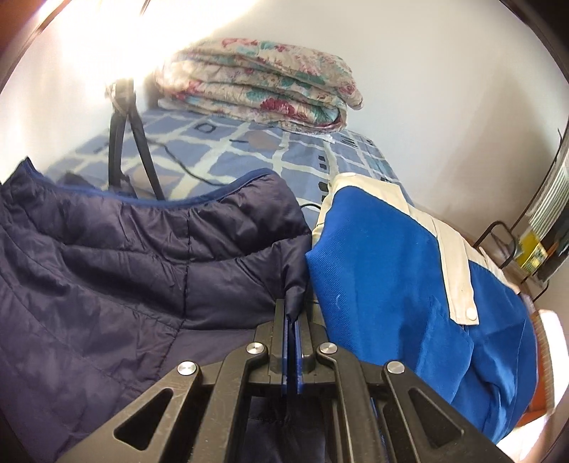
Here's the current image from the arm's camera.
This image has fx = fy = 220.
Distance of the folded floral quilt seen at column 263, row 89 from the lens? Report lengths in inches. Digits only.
23.3
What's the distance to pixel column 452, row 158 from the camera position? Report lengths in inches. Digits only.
37.9
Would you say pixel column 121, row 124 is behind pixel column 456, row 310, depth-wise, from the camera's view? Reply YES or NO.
YES.
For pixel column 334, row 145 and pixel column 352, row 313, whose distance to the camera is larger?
pixel column 334, row 145
